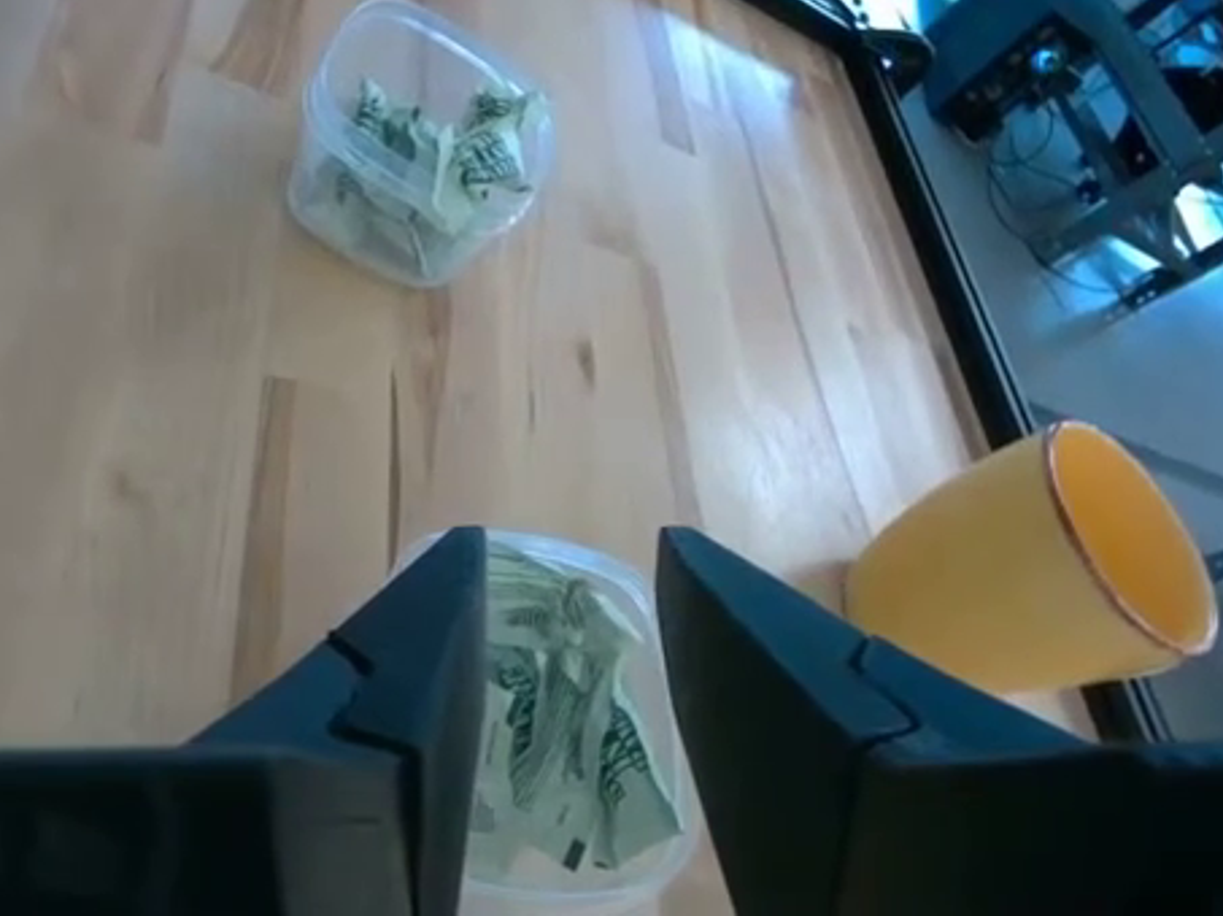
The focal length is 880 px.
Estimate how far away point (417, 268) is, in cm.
31.8
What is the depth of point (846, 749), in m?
0.06
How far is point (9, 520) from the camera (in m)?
0.22
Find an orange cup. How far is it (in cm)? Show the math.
Pixel: (1032, 579)
Endpoints: (966, 470), (1074, 686)
Span in the image = √((1074 − 966)² + (686 − 470)²) = 241 px
Actual span ≈ 8.0 cm
Depth = focal length × actual span ÷ span in the image = 880 × 8.0 ÷ 241 = 29.2 cm
